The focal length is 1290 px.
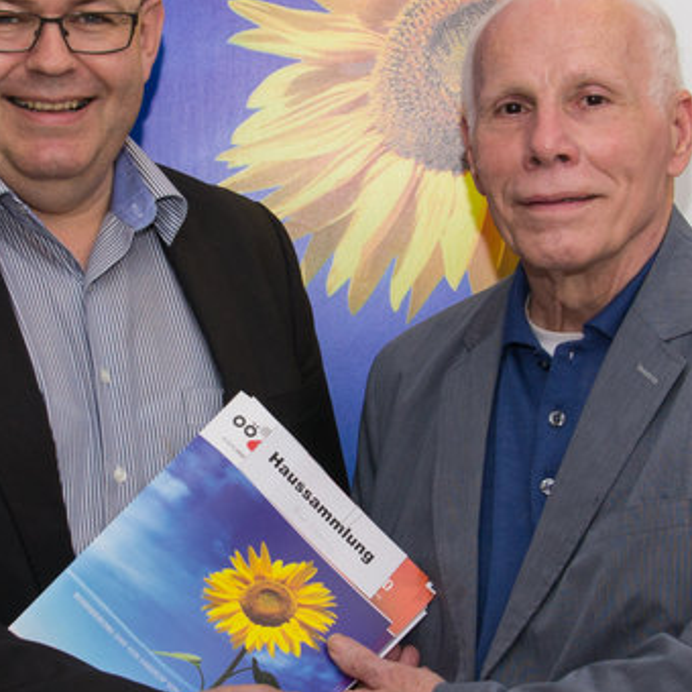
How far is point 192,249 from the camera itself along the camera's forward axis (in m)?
2.13

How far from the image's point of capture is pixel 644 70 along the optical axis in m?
1.93

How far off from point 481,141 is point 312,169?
0.55 m

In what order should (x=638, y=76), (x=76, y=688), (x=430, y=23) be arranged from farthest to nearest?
(x=430, y=23)
(x=638, y=76)
(x=76, y=688)

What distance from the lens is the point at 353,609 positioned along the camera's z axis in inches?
71.9

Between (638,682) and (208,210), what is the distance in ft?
3.60

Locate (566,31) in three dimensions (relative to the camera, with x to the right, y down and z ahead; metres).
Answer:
(0.32, -0.46, 1.92)

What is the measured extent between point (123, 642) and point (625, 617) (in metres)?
0.67

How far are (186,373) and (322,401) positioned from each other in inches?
11.4

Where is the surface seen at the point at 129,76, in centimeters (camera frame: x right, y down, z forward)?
(-33, -41, 200)

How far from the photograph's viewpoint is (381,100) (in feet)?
8.11

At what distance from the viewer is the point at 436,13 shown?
245 centimetres

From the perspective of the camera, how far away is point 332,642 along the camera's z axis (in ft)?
5.92

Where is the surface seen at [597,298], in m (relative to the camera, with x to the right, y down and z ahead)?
(0.37, -0.07, 1.93)

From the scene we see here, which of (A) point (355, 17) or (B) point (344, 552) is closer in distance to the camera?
(B) point (344, 552)

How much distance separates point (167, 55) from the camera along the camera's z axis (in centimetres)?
244

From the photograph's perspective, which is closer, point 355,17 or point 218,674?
point 218,674

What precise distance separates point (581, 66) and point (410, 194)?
62 centimetres

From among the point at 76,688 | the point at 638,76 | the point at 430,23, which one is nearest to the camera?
the point at 76,688

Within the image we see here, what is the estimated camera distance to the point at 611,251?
1876mm

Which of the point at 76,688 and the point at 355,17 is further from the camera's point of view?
the point at 355,17

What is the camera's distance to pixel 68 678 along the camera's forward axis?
1626 millimetres

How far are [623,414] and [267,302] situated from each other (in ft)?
2.27
